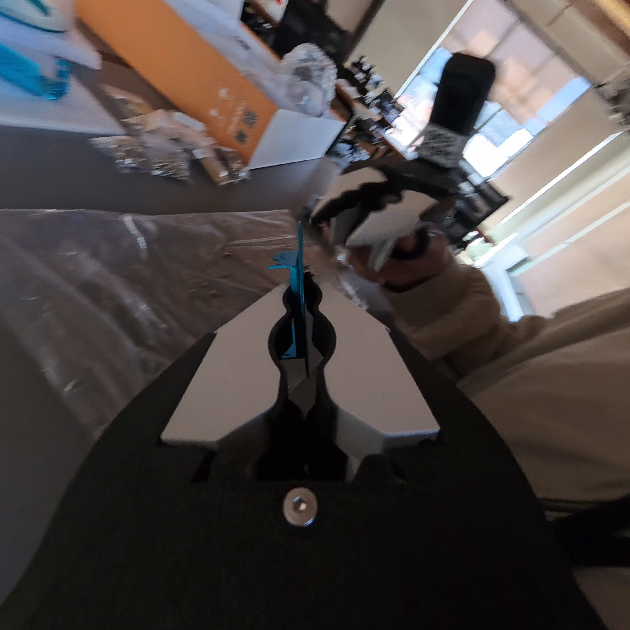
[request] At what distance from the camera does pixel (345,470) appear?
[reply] 19.3cm
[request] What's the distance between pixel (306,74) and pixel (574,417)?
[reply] 61.4cm
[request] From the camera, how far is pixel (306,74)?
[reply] 50.4cm
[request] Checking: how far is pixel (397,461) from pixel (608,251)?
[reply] 420.4cm
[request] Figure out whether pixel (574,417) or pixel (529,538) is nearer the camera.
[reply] pixel (529,538)
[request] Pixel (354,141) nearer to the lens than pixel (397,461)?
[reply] no
